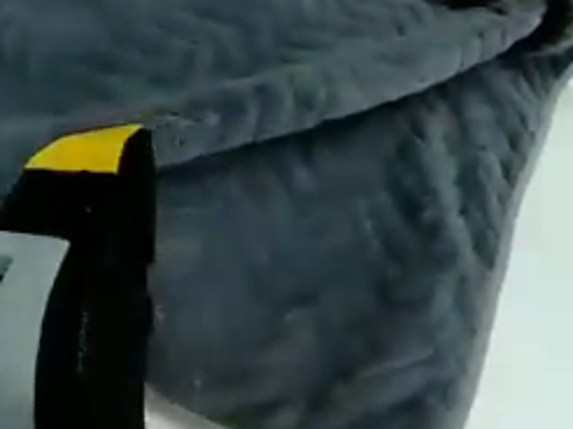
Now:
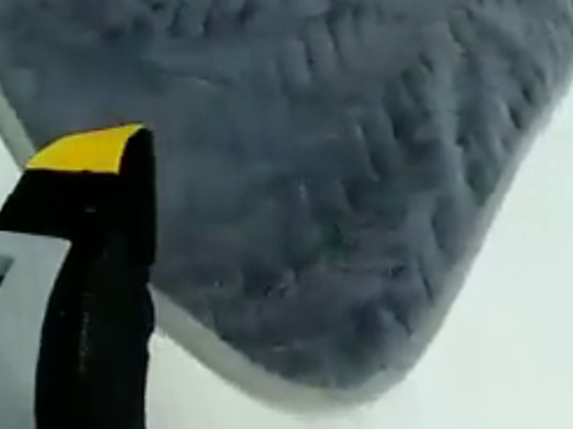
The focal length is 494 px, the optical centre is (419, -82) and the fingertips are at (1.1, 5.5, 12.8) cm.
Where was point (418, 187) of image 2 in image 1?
[435, 270]
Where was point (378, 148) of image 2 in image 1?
[390, 232]
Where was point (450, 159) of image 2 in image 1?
[458, 236]
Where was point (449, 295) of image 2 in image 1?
[474, 372]
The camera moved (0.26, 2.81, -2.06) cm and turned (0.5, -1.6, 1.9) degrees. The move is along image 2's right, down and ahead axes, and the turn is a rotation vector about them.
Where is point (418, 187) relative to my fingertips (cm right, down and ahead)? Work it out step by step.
In image 1: (435, 270)
Lens distortion: too large to triangulate
Estimated depth ~ 17.4 cm
Right of the camera ~ 0.0 cm
Down from the camera ~ 10.6 cm
From the fingertips = (right, down, depth) - fingertips = (0.0, 10.6, 17.4) - (1.1, 5.5, 12.8) = (-1.1, 5.1, 4.6) cm
Between the fingers? no
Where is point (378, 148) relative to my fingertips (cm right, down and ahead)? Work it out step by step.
In image 1: (390, 232)
Lens distortion: too large to triangulate
Estimated depth ~ 18.3 cm
Right of the camera ~ -1.6 cm
Down from the camera ~ 9.3 cm
From the fingertips = (right, down, depth) - fingertips = (-1.6, 9.3, 18.3) - (1.1, 5.5, 12.8) = (-2.7, 3.8, 5.5) cm
Between the fingers? no
